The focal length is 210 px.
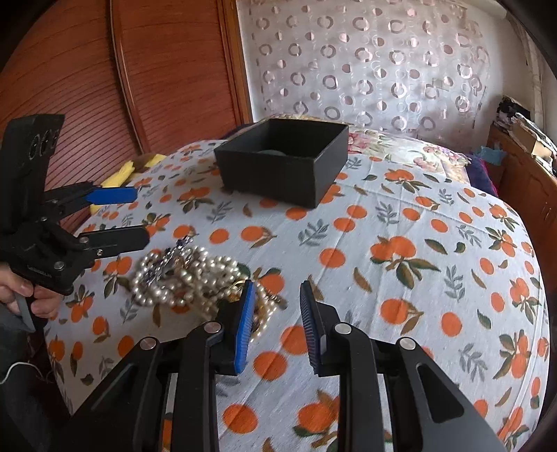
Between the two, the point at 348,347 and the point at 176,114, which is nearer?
the point at 348,347

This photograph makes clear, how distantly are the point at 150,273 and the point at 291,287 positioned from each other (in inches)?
4.98

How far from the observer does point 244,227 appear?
21.3 centimetres

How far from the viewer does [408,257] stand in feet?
0.529

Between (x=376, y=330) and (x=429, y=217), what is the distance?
0.482 ft

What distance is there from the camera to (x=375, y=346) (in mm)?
70

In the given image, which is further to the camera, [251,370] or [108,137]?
[108,137]

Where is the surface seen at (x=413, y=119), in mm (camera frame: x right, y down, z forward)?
(1239, -1054, 1460)

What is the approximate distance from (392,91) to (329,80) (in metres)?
0.593

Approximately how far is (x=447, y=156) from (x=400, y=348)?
4.330ft

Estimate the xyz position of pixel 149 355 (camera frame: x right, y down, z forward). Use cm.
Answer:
(-4.4, 4.2, 5.6)

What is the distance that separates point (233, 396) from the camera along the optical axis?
104 millimetres

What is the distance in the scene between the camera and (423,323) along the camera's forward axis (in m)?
0.119

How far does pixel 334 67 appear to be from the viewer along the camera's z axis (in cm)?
147.4

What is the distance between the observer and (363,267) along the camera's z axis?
163 mm

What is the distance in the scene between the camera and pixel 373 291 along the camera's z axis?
14.6cm

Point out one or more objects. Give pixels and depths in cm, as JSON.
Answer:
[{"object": "wooden wardrobe", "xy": [157, 77], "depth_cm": 66.0}, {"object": "flowered bedspread", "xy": [400, 146], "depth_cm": 94.7}]

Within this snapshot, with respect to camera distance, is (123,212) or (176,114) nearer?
(123,212)
